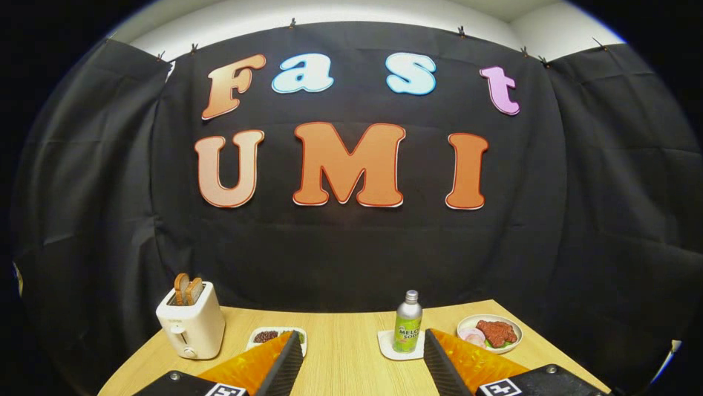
The depth of point <380, 253> is 78.0 cm.
The camera depth at point <438, 293> is 76.7 cm.
Between point <471, 303> and point <396, 329>, the one that lies farther from the camera is point <471, 303>.
